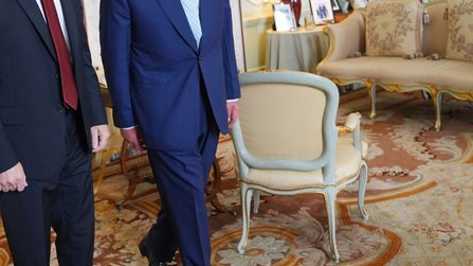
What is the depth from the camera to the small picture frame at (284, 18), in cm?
626.6
